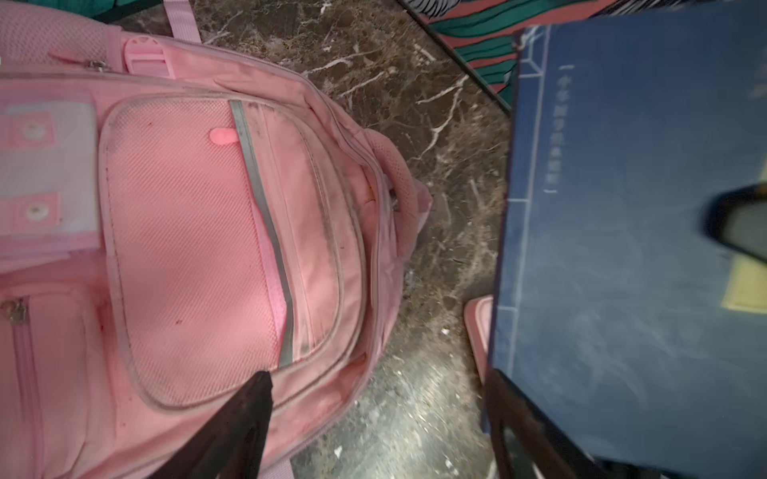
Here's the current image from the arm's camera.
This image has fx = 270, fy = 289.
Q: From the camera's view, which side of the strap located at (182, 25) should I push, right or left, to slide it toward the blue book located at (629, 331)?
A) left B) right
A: A
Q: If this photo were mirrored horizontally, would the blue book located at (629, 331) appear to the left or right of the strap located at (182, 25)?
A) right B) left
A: B
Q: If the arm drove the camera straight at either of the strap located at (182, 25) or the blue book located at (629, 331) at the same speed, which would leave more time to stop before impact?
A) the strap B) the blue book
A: A
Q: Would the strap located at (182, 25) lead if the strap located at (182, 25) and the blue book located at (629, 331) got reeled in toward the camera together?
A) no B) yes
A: A
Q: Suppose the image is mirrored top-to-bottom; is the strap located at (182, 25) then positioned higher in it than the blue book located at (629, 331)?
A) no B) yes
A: A
